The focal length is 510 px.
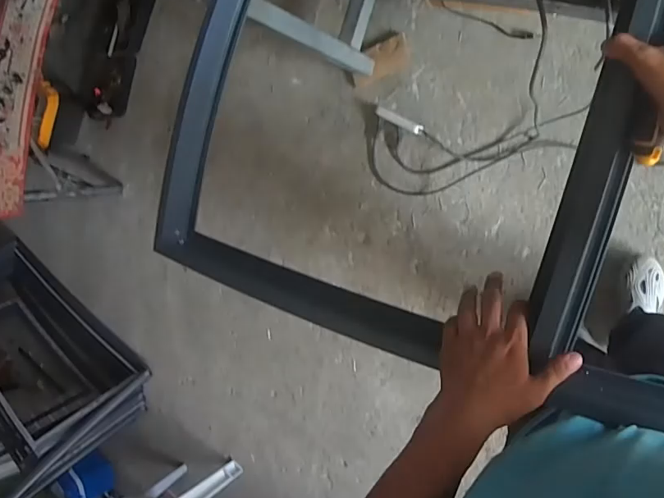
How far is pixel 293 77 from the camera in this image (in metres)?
1.57

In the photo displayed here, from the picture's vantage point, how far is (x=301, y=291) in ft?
1.98

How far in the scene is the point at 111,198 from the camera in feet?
6.75

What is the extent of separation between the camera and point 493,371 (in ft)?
1.35

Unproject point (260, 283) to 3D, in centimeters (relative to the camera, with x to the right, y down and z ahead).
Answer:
(-9.1, 4.2, 63.3)

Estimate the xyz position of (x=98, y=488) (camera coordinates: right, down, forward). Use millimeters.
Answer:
(-1352, 1210, 2284)

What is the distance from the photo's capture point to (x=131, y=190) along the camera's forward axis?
199.3 cm

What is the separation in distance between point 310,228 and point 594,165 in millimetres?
1210

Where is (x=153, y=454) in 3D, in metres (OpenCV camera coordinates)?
(-0.954, 0.969, 2.259)

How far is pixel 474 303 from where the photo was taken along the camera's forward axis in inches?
18.89

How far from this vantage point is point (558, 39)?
3.715 feet

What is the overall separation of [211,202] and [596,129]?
152.2 cm

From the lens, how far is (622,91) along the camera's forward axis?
392mm

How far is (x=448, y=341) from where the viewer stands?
1.517 feet
